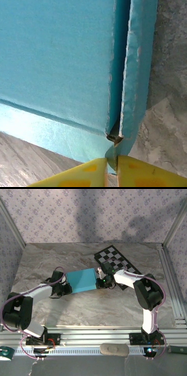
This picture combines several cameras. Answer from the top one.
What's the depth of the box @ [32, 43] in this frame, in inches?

approximately 3.7 inches

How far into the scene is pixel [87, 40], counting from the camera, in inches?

approximately 3.2 inches

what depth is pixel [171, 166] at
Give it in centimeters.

approximately 10.0 centimeters

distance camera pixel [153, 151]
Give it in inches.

approximately 4.1 inches

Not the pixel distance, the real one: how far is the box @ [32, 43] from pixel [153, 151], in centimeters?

approximately 8.0 centimeters

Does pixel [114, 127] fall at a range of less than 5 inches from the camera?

yes

